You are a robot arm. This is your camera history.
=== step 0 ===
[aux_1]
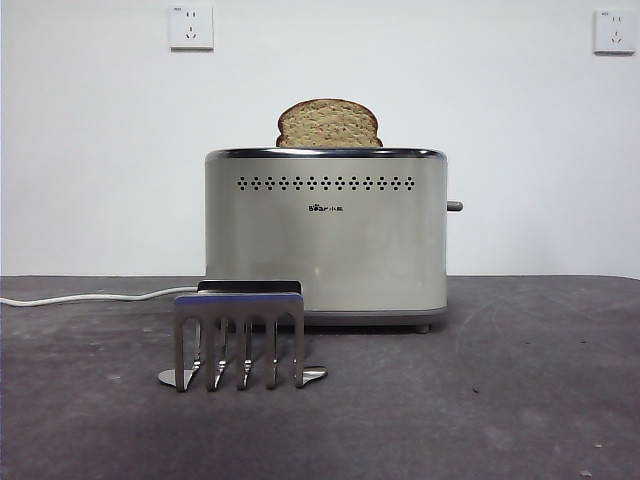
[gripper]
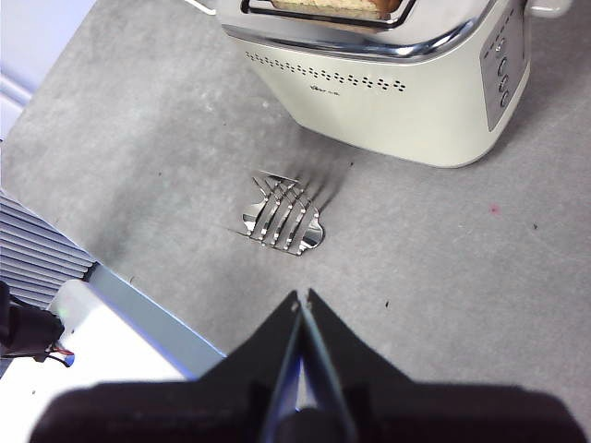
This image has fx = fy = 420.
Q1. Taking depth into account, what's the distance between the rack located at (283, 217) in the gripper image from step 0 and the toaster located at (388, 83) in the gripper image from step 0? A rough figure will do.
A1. 22 cm

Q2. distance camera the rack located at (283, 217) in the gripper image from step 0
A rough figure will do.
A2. 49 cm

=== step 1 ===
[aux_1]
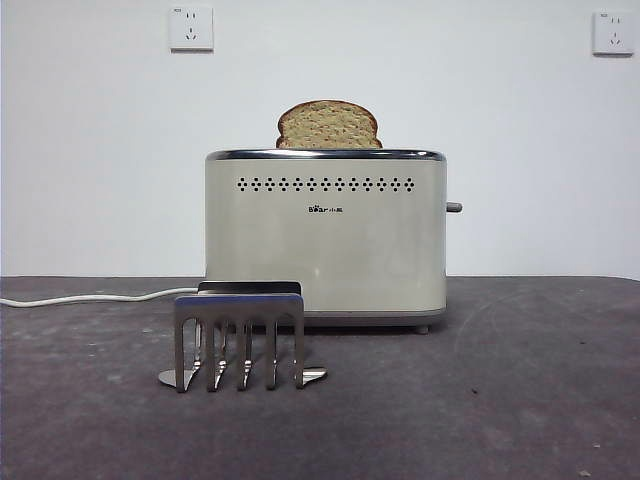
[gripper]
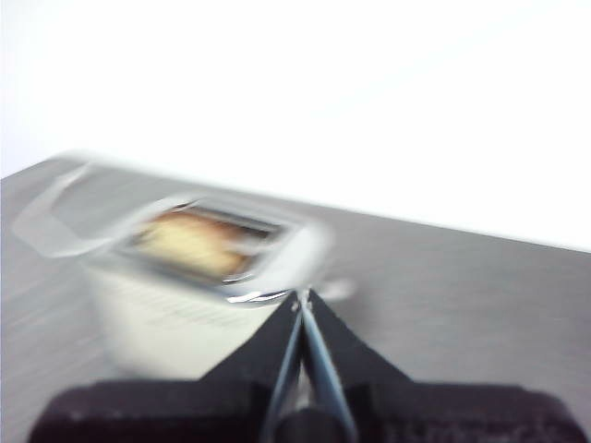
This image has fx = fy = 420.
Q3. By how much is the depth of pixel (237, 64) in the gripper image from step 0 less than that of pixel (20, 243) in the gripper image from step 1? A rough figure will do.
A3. 15 cm

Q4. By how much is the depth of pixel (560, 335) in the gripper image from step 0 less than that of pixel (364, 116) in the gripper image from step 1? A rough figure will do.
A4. 43 cm

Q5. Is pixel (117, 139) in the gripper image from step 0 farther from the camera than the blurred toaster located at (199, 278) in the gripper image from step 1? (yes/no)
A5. yes

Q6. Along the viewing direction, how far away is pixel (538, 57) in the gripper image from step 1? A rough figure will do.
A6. 61 cm

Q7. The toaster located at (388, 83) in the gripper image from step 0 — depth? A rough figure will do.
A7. 31 cm

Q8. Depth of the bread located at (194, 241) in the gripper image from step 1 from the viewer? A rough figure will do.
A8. 46 cm

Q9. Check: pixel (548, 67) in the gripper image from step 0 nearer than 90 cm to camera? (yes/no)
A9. yes

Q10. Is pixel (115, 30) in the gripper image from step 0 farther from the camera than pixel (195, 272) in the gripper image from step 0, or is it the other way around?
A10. pixel (115, 30) in the gripper image from step 0

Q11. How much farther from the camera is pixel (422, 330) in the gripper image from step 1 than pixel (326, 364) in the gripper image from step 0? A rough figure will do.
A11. 50 cm

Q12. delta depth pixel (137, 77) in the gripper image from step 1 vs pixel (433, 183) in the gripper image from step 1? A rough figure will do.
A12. 15 cm

